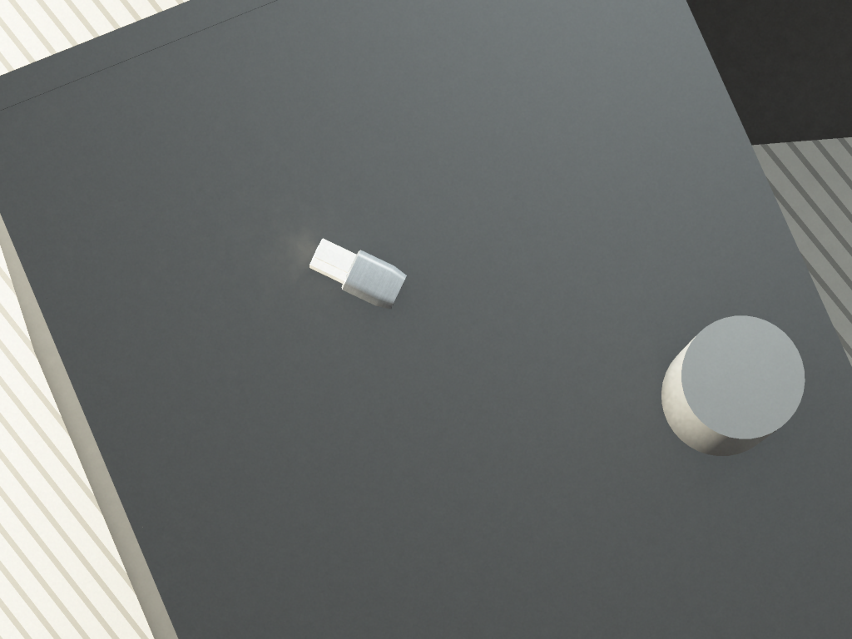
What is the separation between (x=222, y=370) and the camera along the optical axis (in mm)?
1248

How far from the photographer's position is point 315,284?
49.46 inches

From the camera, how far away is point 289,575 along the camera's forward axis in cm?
123.7

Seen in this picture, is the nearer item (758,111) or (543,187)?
(543,187)

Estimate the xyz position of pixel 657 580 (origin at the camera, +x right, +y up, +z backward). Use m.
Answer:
(0.090, -0.102, -1.247)

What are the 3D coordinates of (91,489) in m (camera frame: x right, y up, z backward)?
(-0.193, -0.098, -1.845)

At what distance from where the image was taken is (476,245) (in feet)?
4.145

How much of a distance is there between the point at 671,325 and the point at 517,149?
93mm

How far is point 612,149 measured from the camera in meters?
1.274

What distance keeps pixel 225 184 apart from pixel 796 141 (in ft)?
2.347

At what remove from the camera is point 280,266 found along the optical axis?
1257 mm

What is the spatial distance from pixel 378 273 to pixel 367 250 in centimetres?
1.7

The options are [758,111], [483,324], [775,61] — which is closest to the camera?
[483,324]

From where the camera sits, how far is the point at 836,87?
177.5 centimetres

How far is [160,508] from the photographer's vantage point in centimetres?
123.7

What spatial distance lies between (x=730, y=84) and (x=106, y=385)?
59.6 cm

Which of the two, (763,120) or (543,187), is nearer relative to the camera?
(543,187)
